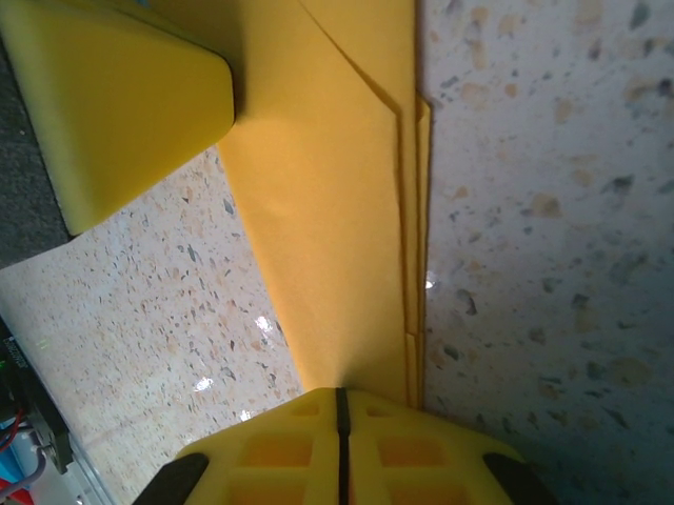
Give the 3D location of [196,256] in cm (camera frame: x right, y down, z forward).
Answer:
(-4.2, 0.0, 12.0)

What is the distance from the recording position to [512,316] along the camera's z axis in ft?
0.207

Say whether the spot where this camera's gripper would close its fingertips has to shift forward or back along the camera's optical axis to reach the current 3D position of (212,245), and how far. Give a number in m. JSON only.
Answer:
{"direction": "forward", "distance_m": 0.020}

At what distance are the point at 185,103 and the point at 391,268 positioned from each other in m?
0.048

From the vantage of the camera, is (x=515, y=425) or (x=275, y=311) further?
(x=275, y=311)

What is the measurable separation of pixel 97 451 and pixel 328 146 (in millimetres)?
311

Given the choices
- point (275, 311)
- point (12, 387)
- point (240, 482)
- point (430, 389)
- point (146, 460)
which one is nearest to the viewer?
point (240, 482)

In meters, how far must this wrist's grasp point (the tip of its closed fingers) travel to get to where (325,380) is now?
0.008

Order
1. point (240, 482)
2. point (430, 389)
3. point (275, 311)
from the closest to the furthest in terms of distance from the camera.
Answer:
point (240, 482) < point (430, 389) < point (275, 311)

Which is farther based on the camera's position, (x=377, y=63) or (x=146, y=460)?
(x=146, y=460)

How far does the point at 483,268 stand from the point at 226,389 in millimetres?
98

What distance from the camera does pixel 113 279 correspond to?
17.1cm

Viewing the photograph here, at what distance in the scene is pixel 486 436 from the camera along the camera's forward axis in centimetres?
6.8

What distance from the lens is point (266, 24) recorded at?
0.247 ft

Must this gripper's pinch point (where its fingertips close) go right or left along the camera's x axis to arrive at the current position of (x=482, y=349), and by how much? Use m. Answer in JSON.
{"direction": "right", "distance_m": 0.022}

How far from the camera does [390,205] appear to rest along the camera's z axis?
0.069m

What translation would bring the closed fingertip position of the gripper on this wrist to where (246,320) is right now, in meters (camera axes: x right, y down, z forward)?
(-0.026, -0.017, 0.019)

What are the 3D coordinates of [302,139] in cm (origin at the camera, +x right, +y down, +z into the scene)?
(-0.7, -2.2, 7.7)

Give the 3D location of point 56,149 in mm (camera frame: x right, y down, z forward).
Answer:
(-42, -16, 61)

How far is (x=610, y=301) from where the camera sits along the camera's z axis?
54mm

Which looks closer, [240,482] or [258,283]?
[240,482]

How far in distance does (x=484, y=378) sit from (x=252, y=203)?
0.195 feet

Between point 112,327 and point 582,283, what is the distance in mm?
194

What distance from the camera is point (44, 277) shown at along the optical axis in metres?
0.247

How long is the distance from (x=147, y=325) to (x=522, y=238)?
0.145 m

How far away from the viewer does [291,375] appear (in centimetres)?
10.6

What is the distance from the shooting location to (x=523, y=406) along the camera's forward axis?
6.6cm
